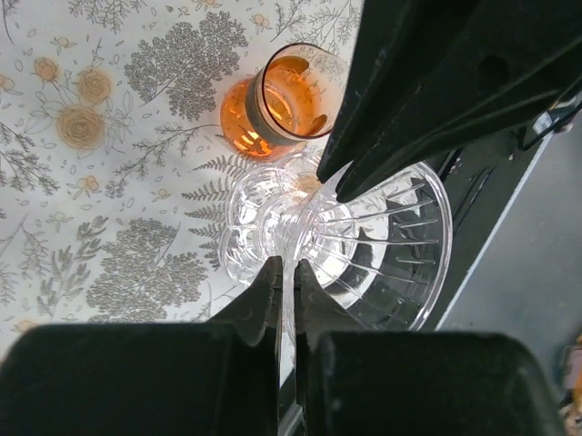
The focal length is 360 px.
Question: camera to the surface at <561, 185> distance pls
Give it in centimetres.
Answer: Approx. 58.0 centimetres

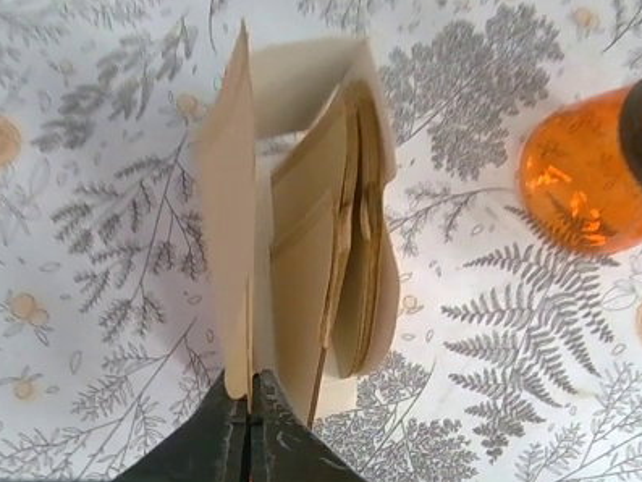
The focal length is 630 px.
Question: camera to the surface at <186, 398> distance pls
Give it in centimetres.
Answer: Approx. 31.8 centimetres

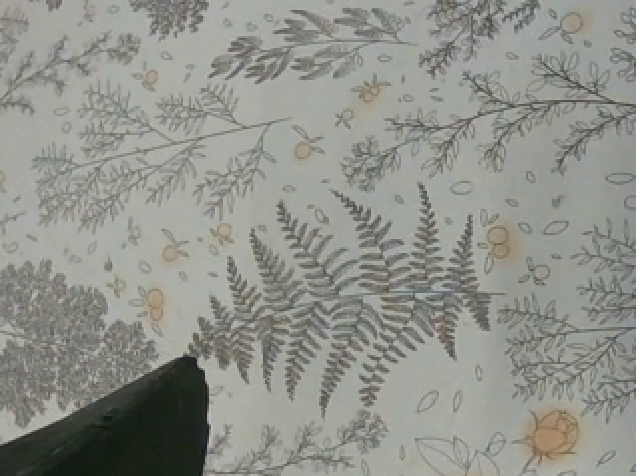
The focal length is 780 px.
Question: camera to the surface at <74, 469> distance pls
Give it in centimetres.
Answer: Approx. 9.8 centimetres

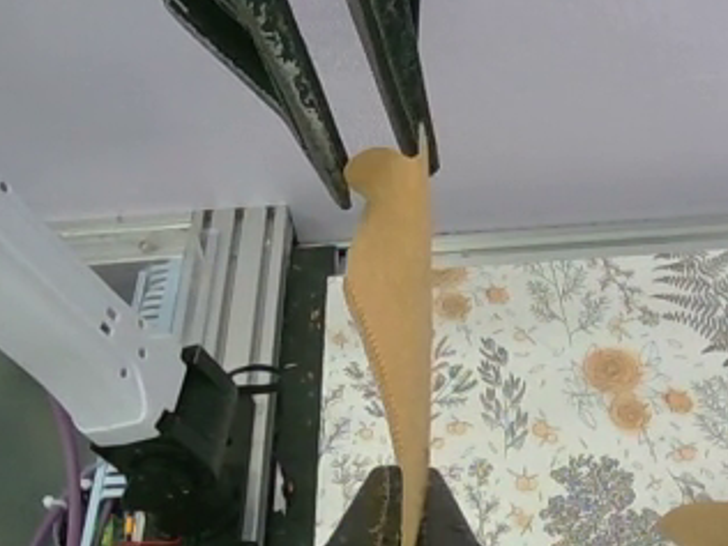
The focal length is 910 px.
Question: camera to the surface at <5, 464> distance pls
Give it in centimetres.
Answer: Approx. 69.5 centimetres

